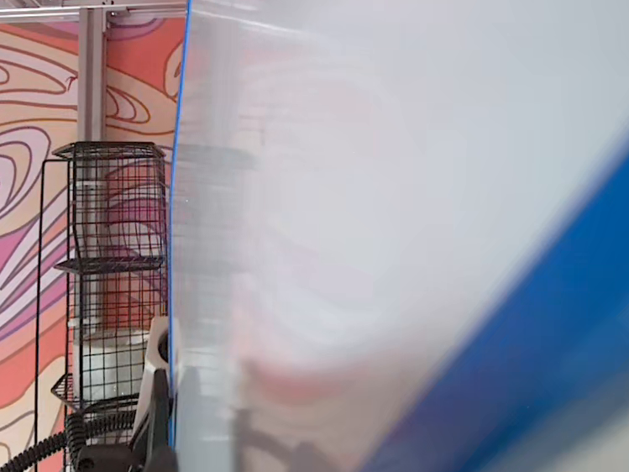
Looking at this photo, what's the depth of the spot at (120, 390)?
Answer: 616 mm
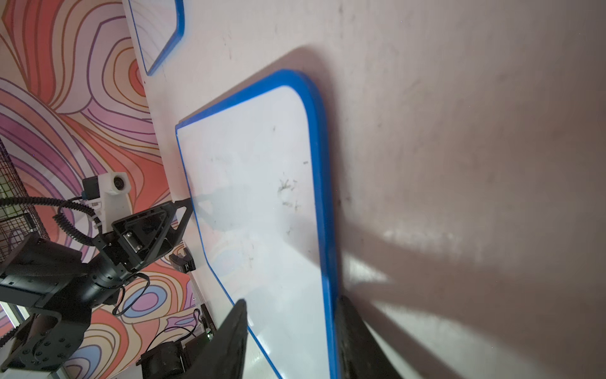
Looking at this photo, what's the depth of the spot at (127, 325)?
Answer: 666 mm
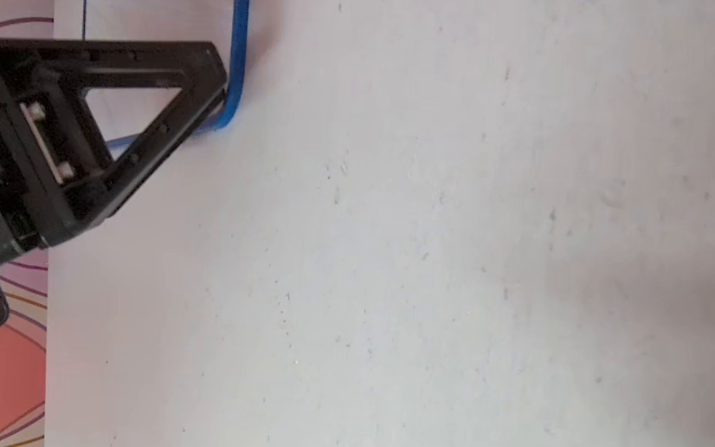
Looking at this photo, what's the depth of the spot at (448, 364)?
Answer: 164 mm
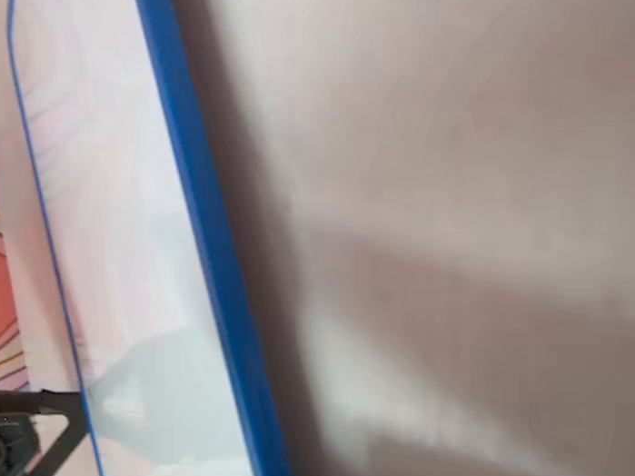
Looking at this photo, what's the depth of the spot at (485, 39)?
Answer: 61 mm
